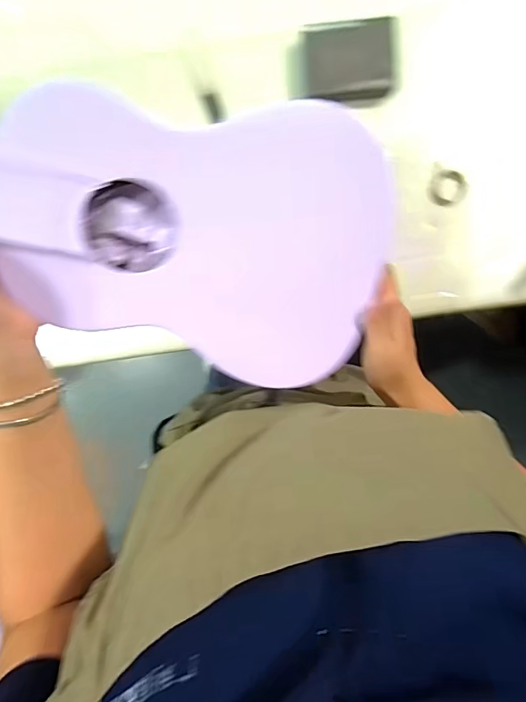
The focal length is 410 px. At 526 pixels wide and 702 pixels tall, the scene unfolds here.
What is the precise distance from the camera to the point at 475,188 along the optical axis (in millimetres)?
606

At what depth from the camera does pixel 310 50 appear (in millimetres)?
431

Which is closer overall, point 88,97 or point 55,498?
point 88,97

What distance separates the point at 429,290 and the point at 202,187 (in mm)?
328

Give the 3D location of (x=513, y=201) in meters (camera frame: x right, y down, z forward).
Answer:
(0.337, -0.201, 0.549)

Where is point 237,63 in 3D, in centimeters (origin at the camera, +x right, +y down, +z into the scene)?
(-2.8, -31.1, 44.2)

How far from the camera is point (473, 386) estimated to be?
3.978ft

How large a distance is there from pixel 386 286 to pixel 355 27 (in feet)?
0.967

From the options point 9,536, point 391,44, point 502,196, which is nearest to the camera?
point 9,536

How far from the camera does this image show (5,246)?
24.6 cm

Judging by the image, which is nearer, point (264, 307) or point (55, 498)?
point (55, 498)

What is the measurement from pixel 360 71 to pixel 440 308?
0.907 feet

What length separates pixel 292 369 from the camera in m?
0.342

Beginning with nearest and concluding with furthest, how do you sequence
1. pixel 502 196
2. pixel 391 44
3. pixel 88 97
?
pixel 88 97 < pixel 391 44 < pixel 502 196

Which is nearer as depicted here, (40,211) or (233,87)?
(40,211)

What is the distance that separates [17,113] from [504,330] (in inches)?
45.20

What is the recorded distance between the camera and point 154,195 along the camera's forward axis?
0.271 m

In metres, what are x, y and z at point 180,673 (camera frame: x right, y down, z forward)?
(-0.031, 0.119, 0.151)

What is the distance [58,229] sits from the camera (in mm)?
255

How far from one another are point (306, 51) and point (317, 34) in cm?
1.9

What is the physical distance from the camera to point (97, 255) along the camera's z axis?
26.7 cm

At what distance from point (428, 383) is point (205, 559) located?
10.44 inches

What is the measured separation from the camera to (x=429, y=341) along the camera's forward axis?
1.231 metres
